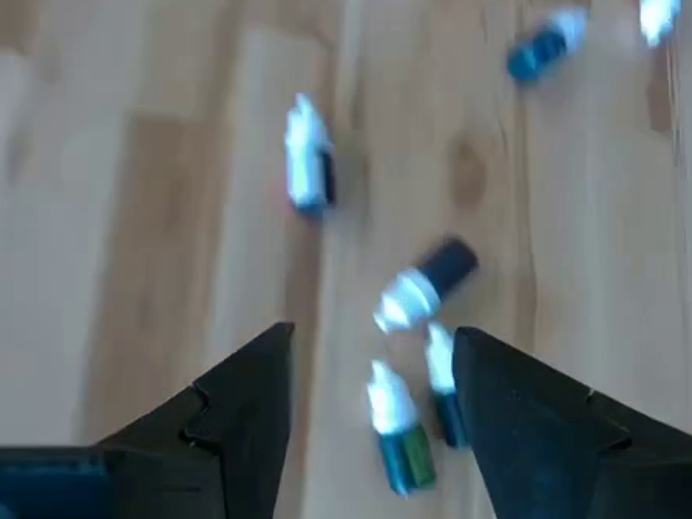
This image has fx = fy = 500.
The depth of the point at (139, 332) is 8 inches.
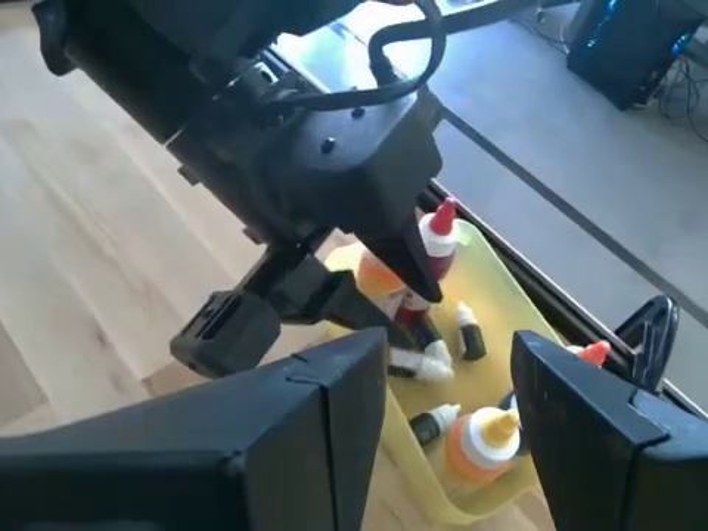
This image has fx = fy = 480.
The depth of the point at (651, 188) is 80 inches.
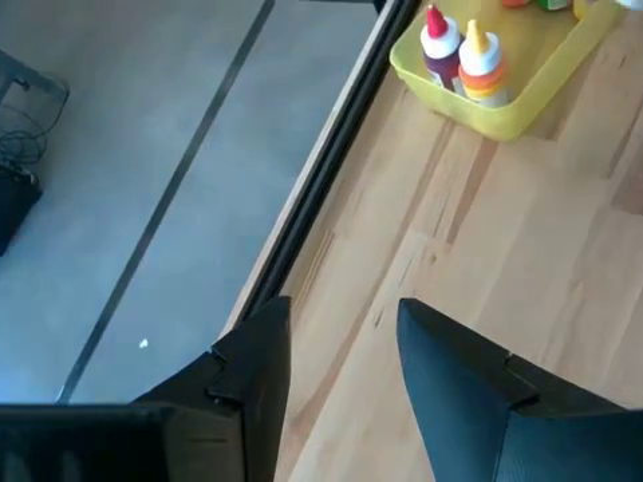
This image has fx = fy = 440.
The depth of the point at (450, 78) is 14 inches.
